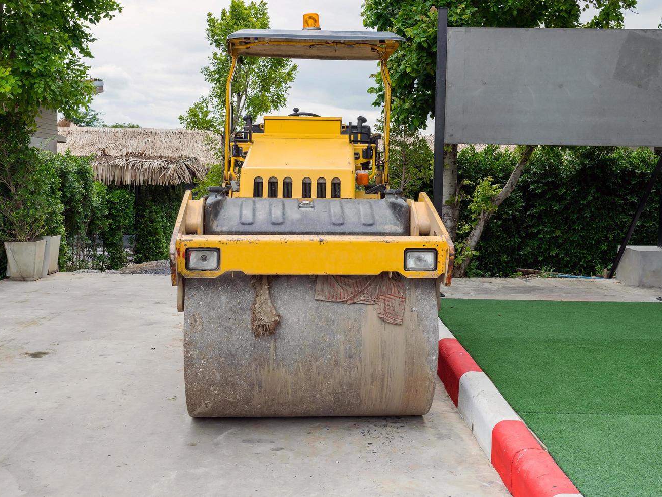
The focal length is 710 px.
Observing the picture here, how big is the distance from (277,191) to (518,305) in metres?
3.77

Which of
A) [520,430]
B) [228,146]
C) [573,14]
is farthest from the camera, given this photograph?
[573,14]

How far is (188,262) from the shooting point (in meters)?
4.03

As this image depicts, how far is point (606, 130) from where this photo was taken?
850cm

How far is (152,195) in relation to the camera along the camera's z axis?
18625mm

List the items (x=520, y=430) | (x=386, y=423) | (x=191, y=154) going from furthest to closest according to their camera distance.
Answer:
1. (x=191, y=154)
2. (x=386, y=423)
3. (x=520, y=430)

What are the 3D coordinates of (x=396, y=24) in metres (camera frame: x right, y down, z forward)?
(0.93, -3.19, 10.08)

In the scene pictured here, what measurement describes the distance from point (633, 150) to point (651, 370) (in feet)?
24.5

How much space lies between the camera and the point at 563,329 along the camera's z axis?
6.73 meters

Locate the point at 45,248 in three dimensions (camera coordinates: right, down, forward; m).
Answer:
(-4.30, 0.00, 10.69)

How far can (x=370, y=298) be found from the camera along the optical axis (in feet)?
13.8

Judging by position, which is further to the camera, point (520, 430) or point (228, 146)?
point (228, 146)

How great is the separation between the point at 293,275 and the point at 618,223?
29.2ft

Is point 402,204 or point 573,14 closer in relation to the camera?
point 402,204

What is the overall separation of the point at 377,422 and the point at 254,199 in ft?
5.64

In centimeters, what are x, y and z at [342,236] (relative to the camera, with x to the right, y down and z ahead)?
(7, -8, 439)

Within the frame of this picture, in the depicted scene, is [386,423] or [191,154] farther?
[191,154]

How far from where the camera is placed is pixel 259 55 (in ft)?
23.4

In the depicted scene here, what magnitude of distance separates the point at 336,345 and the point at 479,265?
8.11 m

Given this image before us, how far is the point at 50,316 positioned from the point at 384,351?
4911 mm

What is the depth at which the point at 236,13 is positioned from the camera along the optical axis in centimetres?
1530

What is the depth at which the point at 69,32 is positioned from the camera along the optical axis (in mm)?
10669

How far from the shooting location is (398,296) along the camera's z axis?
422 centimetres
